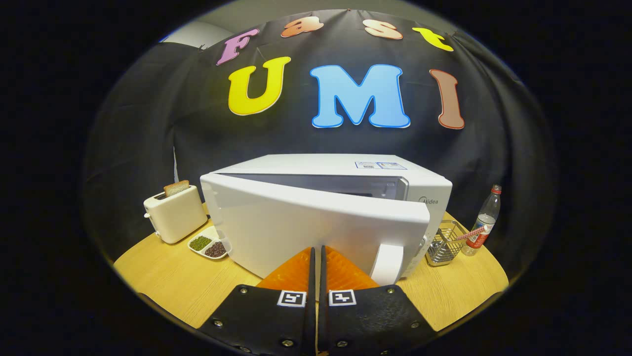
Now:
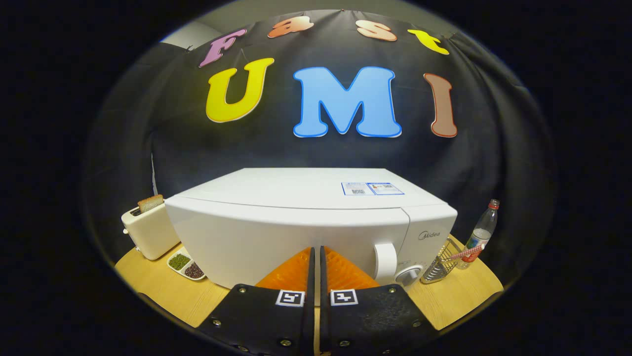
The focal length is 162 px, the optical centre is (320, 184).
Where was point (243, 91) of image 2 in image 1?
[264, 86]
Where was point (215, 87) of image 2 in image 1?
[235, 83]
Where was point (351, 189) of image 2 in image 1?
[362, 165]
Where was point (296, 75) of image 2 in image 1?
[312, 72]
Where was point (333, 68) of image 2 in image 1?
[346, 66]
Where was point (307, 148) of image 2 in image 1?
[325, 137]
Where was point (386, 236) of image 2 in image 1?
[388, 195]
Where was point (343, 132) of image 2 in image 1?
[357, 123]
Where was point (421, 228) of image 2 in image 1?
[417, 191]
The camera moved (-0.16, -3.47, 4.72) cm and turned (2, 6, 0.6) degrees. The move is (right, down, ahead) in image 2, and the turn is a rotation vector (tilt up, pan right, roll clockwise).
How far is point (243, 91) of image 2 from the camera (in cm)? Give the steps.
Same point in image 1: (264, 86)
Lens distortion: too large to triangulate
Depth ≈ 45.1 cm
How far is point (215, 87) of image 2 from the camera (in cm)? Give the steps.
Same point in image 1: (235, 83)
Lens distortion: too large to triangulate
Depth ≈ 44.0 cm
